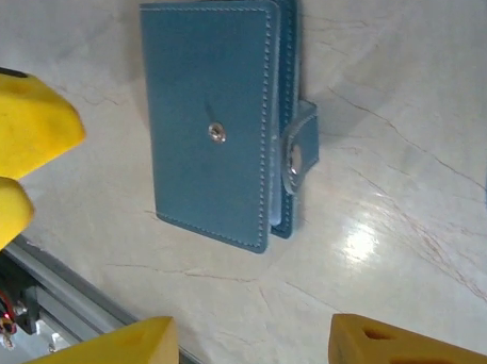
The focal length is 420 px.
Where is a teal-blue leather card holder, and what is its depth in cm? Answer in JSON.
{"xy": [234, 136], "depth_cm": 17.5}
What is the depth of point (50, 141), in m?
0.17
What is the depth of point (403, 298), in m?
0.17
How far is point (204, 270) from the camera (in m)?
0.24
